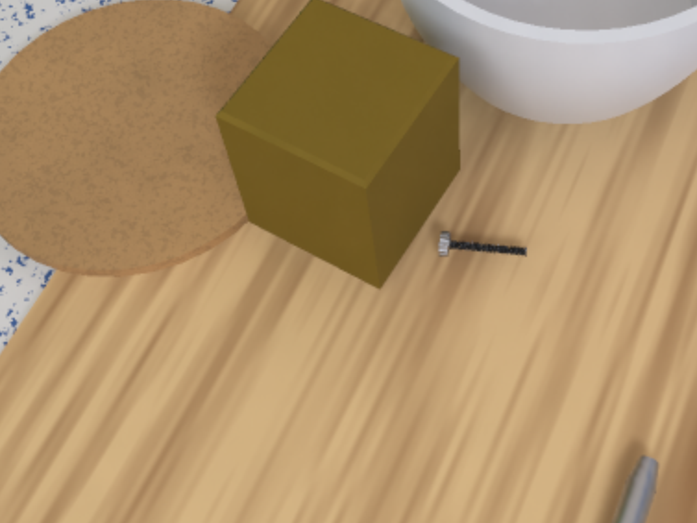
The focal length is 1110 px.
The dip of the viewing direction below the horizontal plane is 61°.
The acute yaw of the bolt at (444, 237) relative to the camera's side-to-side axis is 9°.
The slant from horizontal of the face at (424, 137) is 90°.
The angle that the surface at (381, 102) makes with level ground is 0°.
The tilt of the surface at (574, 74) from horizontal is 82°.
